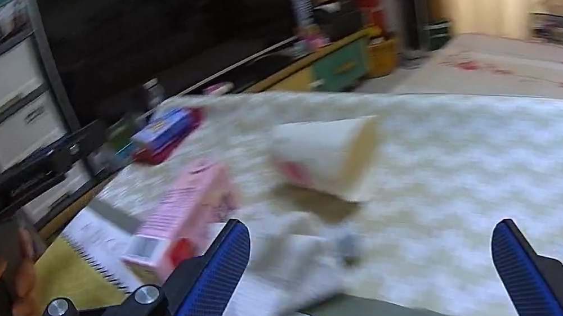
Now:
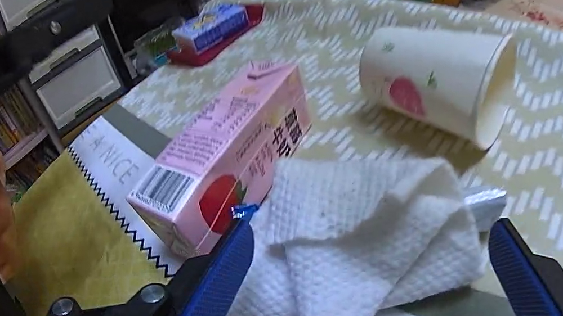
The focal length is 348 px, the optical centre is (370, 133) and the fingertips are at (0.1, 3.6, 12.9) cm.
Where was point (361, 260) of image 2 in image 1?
[266, 279]
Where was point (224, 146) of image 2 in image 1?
[180, 220]
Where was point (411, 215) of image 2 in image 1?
[290, 248]
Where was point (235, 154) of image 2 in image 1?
[188, 225]
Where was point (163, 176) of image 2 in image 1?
[142, 241]
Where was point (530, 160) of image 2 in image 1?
[397, 204]
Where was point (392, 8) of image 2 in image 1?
[295, 102]
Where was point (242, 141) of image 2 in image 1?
[191, 217]
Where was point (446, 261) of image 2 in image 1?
[319, 275]
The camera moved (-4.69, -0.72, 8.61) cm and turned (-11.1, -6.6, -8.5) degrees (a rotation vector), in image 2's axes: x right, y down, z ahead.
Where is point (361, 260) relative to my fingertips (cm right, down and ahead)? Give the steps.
Same point in image 1: (266, 279)
Lens distortion: too large to triangulate
Depth by eye ≈ 12.2 cm
Right of the camera ≈ -0.3 cm
Down from the camera ≈ 4.7 cm
Offset = (right, down, depth) − fingertips = (-0.3, 4.7, 12.2) − (0.1, 3.6, 12.9) = (-0.4, 1.1, -0.7) cm
Would the fingertips close on that exact spot? yes
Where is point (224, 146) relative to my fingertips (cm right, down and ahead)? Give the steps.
Same point in image 1: (180, 220)
Lens distortion: too large to triangulate
Depth by eye ≈ 15.2 cm
Right of the camera ≈ -6.8 cm
Down from the camera ≈ 0.6 cm
Offset = (right, down, depth) − fingertips = (-6.8, 0.6, 15.2) − (0.1, 3.6, 12.9) = (-6.9, -3.0, 2.3) cm
Would the fingertips close on that exact spot? no
